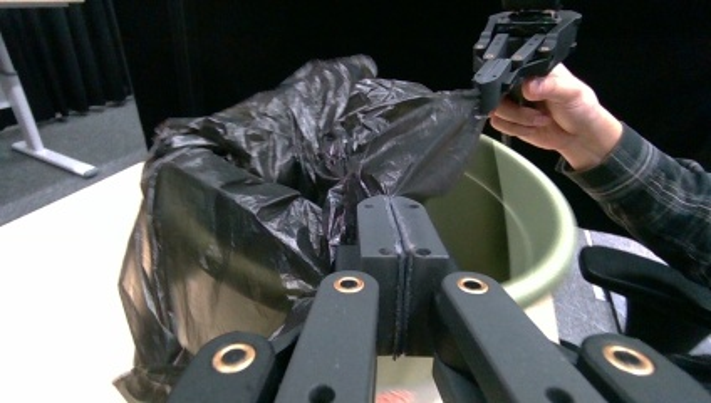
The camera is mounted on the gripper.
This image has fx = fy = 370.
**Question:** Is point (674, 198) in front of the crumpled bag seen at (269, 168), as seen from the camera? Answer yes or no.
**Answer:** No

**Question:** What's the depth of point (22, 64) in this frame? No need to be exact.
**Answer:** 6 feet

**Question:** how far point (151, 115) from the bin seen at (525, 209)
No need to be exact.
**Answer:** 6 feet

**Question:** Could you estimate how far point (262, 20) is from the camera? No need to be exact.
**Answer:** 4 feet

